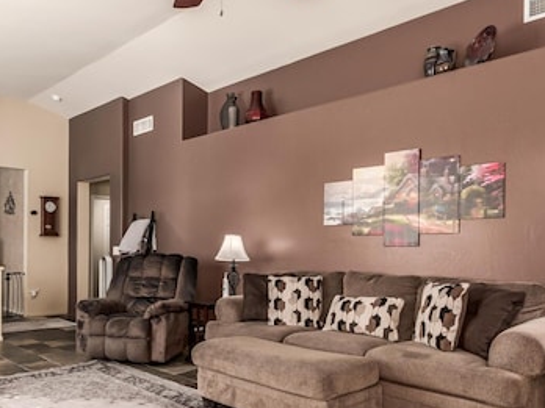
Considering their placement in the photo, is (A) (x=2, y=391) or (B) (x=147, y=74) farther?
(B) (x=147, y=74)

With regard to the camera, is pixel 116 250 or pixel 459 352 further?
pixel 116 250

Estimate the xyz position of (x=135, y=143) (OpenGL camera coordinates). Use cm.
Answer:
(-194, 85, -695)

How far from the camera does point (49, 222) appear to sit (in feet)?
25.2

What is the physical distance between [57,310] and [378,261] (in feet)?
18.6

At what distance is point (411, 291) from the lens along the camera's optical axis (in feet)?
12.4

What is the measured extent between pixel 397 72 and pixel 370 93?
351mm

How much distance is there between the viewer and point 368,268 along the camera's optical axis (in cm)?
442

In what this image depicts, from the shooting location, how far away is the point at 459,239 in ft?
12.9

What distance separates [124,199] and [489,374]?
534cm

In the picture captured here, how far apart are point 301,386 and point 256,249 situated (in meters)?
2.69

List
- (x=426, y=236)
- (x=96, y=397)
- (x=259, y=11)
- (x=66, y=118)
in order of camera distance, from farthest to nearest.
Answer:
(x=66, y=118) → (x=259, y=11) → (x=426, y=236) → (x=96, y=397)

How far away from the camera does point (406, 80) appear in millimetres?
4624

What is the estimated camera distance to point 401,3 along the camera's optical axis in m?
4.45

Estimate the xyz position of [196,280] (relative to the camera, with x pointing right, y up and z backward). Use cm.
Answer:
(-87, -87, -553)

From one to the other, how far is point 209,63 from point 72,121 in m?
3.36

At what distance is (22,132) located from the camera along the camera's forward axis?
7.56m

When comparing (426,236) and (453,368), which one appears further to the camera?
(426,236)

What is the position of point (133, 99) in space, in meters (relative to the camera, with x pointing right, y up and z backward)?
(-1.96, 1.46, -6.97)

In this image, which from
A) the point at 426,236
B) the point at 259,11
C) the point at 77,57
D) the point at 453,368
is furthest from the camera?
the point at 77,57

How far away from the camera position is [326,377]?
2.69 metres

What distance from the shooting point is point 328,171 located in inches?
188

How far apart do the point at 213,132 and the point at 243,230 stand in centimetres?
144
